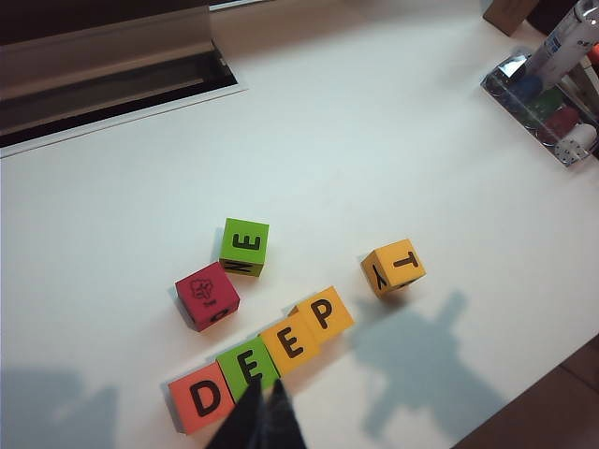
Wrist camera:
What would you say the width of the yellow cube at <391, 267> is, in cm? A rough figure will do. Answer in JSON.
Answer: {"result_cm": 7}
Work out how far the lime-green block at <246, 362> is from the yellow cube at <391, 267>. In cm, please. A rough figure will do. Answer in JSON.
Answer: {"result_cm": 20}
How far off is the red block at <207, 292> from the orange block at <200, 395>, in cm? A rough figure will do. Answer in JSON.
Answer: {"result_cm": 10}
